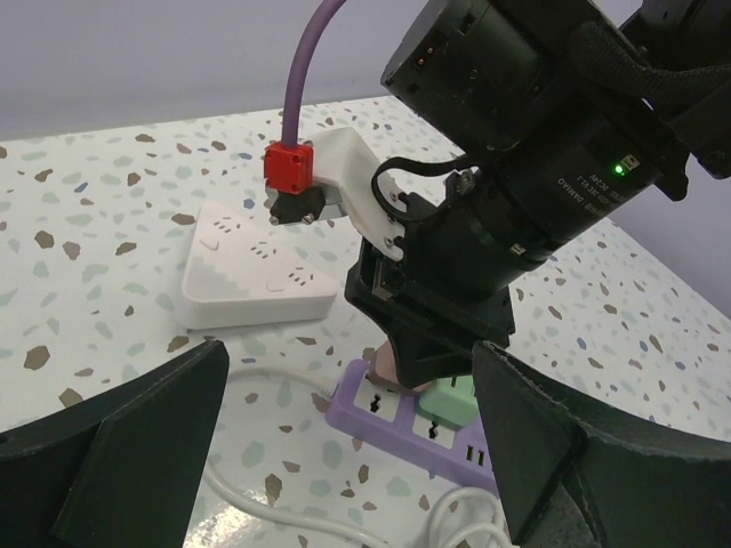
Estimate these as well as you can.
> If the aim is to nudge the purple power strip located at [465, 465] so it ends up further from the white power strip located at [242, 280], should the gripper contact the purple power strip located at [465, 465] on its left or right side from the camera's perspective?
Left.
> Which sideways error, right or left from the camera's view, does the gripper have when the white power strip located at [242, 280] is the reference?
Right.
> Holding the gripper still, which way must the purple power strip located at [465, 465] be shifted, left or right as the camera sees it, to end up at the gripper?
Left.
